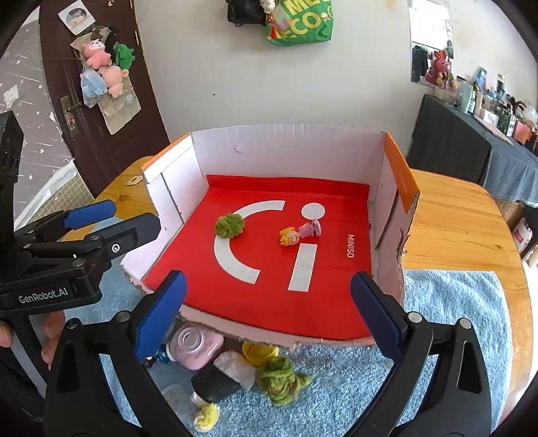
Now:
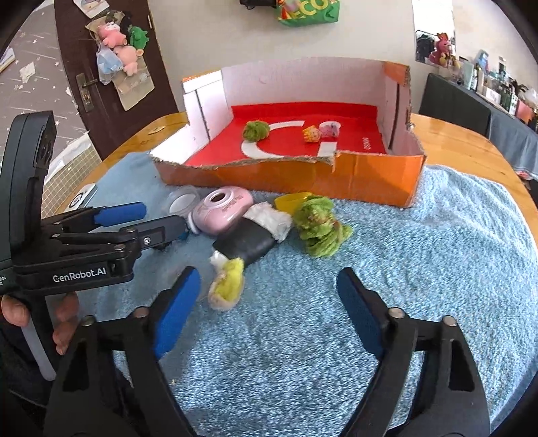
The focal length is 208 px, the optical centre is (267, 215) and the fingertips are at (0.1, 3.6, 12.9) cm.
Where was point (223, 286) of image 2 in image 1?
[203, 421]
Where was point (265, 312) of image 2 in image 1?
[236, 431]
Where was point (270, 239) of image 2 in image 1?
[238, 385]
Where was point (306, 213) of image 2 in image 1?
[266, 383]
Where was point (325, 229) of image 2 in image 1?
[281, 396]
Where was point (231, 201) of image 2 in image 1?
[202, 348]
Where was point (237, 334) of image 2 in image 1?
out of view
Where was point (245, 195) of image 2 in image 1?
[214, 339]
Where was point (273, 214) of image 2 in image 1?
[239, 369]
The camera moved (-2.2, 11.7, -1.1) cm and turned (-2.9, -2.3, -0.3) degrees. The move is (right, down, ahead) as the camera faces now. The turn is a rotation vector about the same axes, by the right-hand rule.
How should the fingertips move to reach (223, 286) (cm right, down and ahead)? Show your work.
Same point in image 1: (203, 421)
Lens distortion: too large to triangulate
Depth: about 11.8 cm
Right of the camera: about -2.6 cm
Down from the camera: about 4.3 cm
From the fingertips = (right, down, depth) - fingertips = (-2.6, 4.3, 11.8) - (0.1, 3.6, 12.9) = (-2.7, 0.7, -1.1) cm
Between the fingers? maybe
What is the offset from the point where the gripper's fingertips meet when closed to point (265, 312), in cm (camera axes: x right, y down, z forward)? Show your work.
Same point in image 1: (236, 431)
Lens distortion: too large to triangulate
Depth: about 12.1 cm
Right of the camera: about -0.1 cm
Down from the camera: about 6.2 cm
From the fingertips = (right, down, depth) - fingertips = (-0.1, 6.2, 12.1) - (0.1, 3.6, 12.9) = (-0.2, 2.6, -0.8) cm
Between the fingers? no
